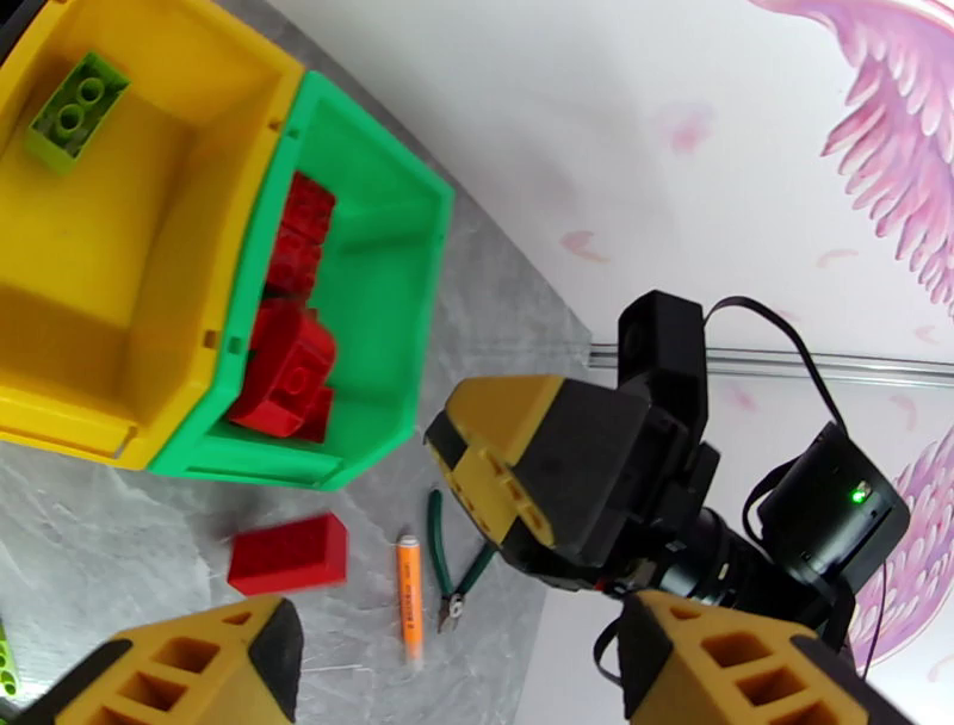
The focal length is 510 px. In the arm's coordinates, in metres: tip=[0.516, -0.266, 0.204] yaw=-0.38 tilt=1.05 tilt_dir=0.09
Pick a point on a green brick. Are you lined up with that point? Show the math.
Green brick: pixel (87, 97)
Going straight down, the gripper lands at: (146, 472)
Error right in the image ≈ -0.036 m
Error up in the image ≈ 0.163 m
Image right, in the arm's axes = (cos(yaw), sin(yaw)) = (cos(-0.38), sin(-0.38)) = (0.929, -0.371)
Image up, in the arm's axes = (-sin(yaw), cos(yaw)) = (0.371, 0.929)
Move = error right × image right + error up × image up = -0.036 × (0.929, -0.371) + 0.163 × (0.371, 0.929) = (0.027, 0.165) m
Goal = tip + move = (0.516, -0.266) + (0.027, 0.165) = (0.543, -0.101) m
Length of the move = √(0.027² + 0.165²) = 0.167 m
Lined up (within 0.02 m)? 0.167 ≥ 0.02, so no
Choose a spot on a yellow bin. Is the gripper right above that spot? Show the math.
Yellow bin: pixel (121, 247)
Going straight down, the gripper lands at: (146, 472)
Error right in the image ≈ 0.001 m
Error up in the image ≈ 0.098 m
Image right, in the arm's axes = (cos(yaw), sin(yaw)) = (cos(-0.38), sin(-0.38)) = (0.929, -0.371)
Image up, in the arm's axes = (-sin(yaw), cos(yaw)) = (0.371, 0.929)
Move = error right × image right + error up × image up = 0.001 × (0.929, -0.371) + 0.098 × (0.371, 0.929) = (0.037, 0.091) m
Goal = tip + move = (0.516, -0.266) + (0.037, 0.091) = (0.553, -0.175) m
Length of the move = √(0.037² + 0.091²) = 0.098 m
Lined up (within 0.02 m)? 0.098 ≥ 0.02, so no
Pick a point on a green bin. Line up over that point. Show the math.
Green bin: pixel (379, 270)
Going straight down, the gripper lands at: (146, 472)
Error right in the image ≈ 0.143 m
Error up in the image ≈ 0.093 m
Image right, in the arm's axes = (cos(yaw), sin(yaw)) = (cos(-0.38), sin(-0.38)) = (0.929, -0.371)
Image up, in the arm's axes = (-sin(yaw), cos(yaw)) = (0.371, 0.929)
Move = error right × image right + error up × image up = 0.143 × (0.929, -0.371) + 0.093 × (0.371, 0.929) = (0.167, 0.033) m
Goal = tip + move = (0.516, -0.266) + (0.167, 0.033) = (0.683, -0.233) m
Length of the move = √(0.167² + 0.033²) = 0.170 m
Already lined up (within 0.02 m)? 0.170 ≥ 0.02, so no
